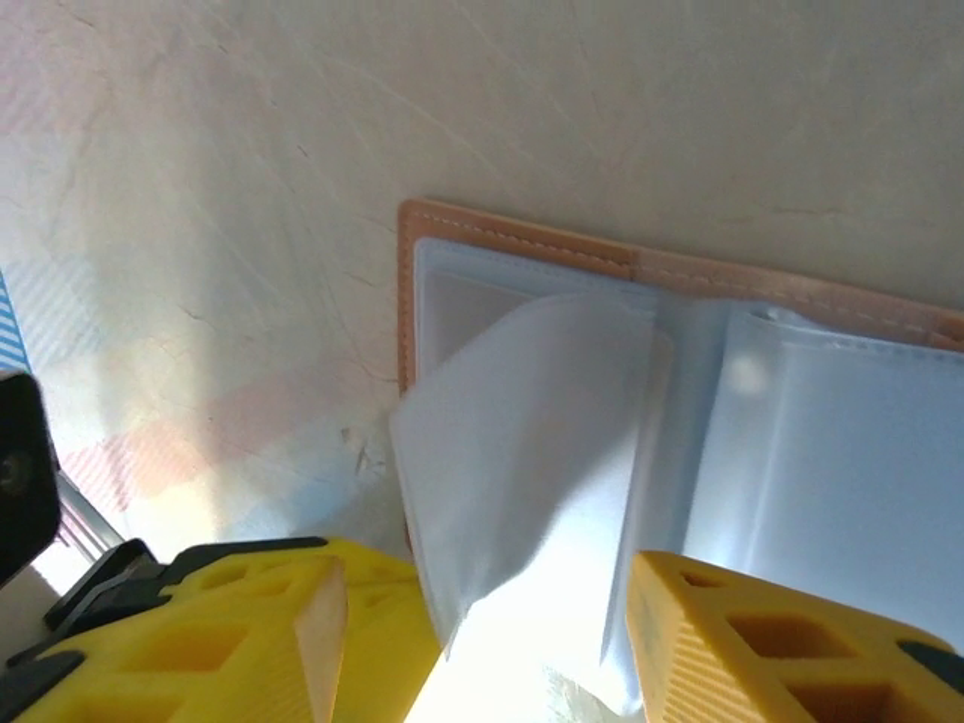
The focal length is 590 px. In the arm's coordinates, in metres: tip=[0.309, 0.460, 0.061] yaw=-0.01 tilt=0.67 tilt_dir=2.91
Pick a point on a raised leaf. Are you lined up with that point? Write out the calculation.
Raised leaf: pixel (527, 454)
Where the gripper would land, going straight down: (596, 486)
Offset right in the picture ≈ -0.017 m
Offset up in the picture ≈ 0.003 m
Picture right, in the arm's axes = (cos(yaw), sin(yaw)) = (cos(-0.01), sin(-0.01)) = (1.000, -0.010)
Picture up, in the arm's axes = (-sin(yaw), cos(yaw)) = (0.010, 1.000)
Move = offset right × picture right + offset up × picture up = -0.017 × (1.000, -0.010) + 0.003 × (0.010, 1.000) = (-0.017, 0.003) m
Target = tip + move = (0.309, 0.460) + (-0.017, 0.003) = (0.292, 0.463) m
Length of the move = √((-0.017)² + 0.003²) = 0.017 m
Lined up (within 0.02 m)? 0.017 < 0.02, so yes
